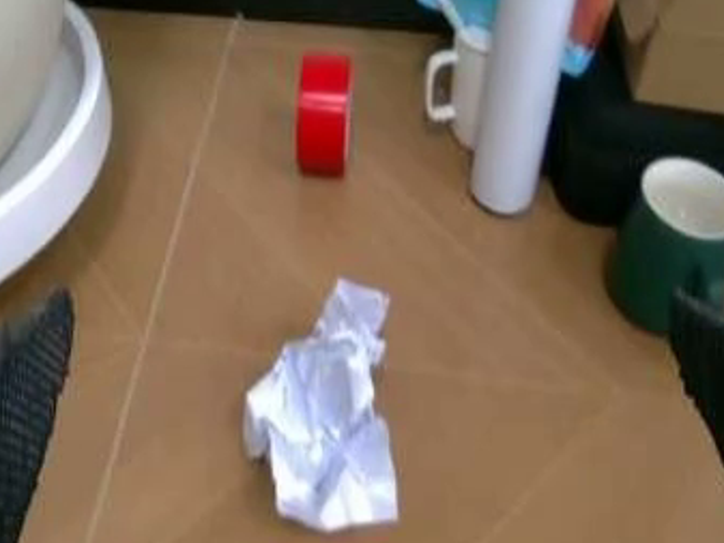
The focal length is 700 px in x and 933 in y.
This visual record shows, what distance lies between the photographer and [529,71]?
64.9cm

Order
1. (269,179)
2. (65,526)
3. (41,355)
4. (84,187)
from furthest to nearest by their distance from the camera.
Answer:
(269,179)
(84,187)
(65,526)
(41,355)

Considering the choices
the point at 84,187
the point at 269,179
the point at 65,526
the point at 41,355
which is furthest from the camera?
the point at 269,179

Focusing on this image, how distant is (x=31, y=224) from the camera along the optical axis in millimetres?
559

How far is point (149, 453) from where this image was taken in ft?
1.77

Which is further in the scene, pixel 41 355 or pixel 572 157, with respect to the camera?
pixel 572 157

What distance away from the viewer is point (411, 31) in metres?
0.93

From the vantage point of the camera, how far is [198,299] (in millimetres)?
636

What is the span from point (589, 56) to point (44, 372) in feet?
2.14

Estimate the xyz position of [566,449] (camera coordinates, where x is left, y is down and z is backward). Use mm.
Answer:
(-161, 107, -568)

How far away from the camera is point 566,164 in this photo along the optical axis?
0.70m

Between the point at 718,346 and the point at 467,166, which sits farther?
the point at 467,166

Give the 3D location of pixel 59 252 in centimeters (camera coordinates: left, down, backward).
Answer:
(30.1, -1.4, -66.2)

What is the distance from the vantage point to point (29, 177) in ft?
1.82

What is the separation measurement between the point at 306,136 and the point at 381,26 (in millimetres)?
274

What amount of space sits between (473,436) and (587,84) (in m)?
0.28

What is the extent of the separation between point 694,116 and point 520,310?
0.657 feet

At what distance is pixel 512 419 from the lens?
0.58 meters

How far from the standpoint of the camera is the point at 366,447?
1.660ft

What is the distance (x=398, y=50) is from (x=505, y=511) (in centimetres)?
51.2

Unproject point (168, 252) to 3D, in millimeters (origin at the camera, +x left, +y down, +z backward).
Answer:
(192, -14, -672)

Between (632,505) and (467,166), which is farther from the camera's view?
(467,166)

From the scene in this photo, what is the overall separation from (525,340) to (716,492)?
17.0cm
